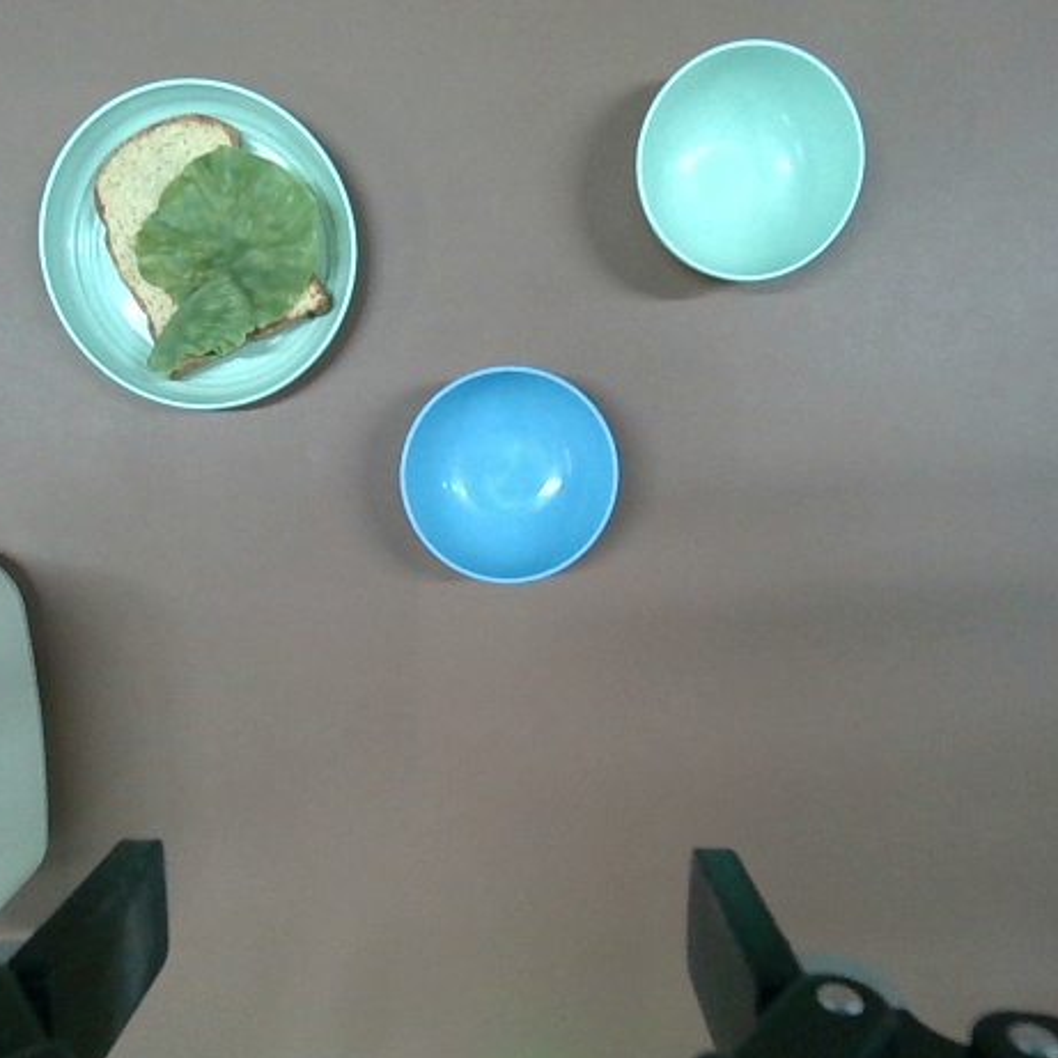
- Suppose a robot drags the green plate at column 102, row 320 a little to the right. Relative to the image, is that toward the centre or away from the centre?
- Toward the centre
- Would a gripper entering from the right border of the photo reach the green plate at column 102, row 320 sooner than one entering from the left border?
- No
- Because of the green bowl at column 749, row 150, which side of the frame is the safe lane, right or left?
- Left
